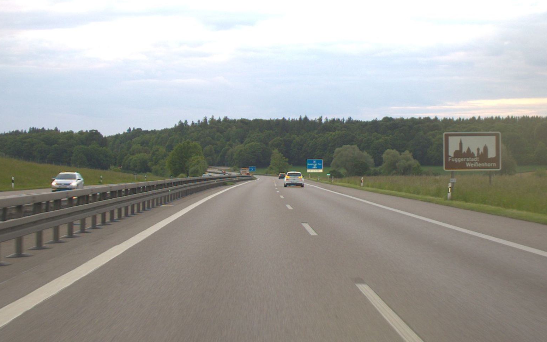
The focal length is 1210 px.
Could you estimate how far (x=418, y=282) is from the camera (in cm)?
1636

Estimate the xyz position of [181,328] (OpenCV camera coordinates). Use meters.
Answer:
(-0.87, 1.48, 11.41)

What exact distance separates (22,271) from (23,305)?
193 inches

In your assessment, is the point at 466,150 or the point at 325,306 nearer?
the point at 325,306

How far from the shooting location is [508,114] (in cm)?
6339

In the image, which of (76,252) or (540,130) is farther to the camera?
(540,130)

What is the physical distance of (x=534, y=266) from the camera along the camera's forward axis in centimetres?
1938

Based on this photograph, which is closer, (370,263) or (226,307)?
(226,307)

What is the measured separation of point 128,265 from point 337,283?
12.7 feet

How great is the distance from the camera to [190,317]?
12.3 m

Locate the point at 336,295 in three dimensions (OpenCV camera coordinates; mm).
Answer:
(767, 1496, 14639)

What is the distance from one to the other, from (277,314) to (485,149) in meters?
52.2

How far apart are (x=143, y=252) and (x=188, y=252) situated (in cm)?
80

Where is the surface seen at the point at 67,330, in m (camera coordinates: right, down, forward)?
(-1.91, 1.48, 11.24)

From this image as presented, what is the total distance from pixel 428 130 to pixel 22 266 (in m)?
46.7

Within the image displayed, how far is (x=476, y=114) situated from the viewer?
209ft

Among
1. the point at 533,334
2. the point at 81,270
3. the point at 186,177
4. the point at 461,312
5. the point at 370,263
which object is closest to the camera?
the point at 533,334

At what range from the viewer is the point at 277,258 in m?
20.6

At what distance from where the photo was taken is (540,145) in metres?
63.2

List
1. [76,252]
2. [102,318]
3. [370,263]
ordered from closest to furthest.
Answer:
[102,318] → [370,263] → [76,252]

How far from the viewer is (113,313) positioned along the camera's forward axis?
494 inches

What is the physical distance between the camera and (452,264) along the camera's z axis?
19.3 metres

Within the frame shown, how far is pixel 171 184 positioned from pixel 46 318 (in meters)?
41.2
